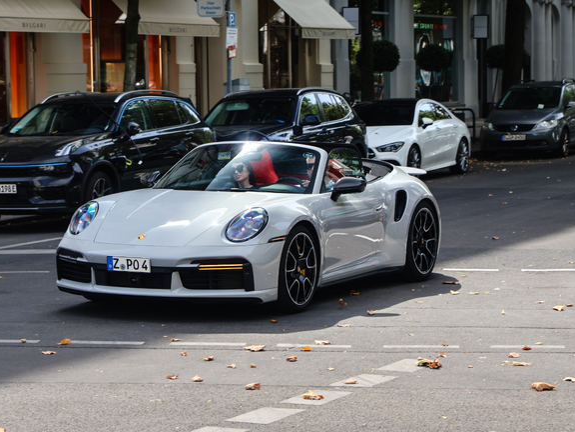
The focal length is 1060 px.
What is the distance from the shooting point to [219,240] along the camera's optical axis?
7152 mm

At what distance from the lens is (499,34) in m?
46.1

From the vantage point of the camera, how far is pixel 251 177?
8143 millimetres

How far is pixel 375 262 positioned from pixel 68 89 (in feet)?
50.1

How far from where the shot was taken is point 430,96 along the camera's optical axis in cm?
3931

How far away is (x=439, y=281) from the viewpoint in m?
9.19

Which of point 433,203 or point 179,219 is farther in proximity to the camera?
point 433,203

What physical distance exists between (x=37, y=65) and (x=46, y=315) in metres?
15.5

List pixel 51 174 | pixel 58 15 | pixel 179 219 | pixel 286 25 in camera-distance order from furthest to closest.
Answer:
pixel 286 25 > pixel 58 15 > pixel 51 174 > pixel 179 219

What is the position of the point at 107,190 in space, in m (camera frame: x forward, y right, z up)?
(13.28, -2.25, 0.32)

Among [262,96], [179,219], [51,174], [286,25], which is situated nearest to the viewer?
[179,219]

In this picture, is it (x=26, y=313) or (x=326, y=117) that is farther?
(x=326, y=117)

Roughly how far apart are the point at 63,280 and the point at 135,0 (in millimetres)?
12317

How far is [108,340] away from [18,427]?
1971mm

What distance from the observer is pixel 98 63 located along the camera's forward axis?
24.2 metres

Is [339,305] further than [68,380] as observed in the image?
Yes

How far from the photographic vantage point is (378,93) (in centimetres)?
3573

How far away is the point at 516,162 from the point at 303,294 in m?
17.2

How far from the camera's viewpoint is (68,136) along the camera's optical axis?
1339 centimetres

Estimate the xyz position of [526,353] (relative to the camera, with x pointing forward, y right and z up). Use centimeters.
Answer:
(626, 141, -81)

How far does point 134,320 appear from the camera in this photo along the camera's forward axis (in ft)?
24.1

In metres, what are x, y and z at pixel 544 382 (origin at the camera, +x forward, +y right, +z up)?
(5.48, 1.33, -0.86)

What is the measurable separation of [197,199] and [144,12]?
1635cm
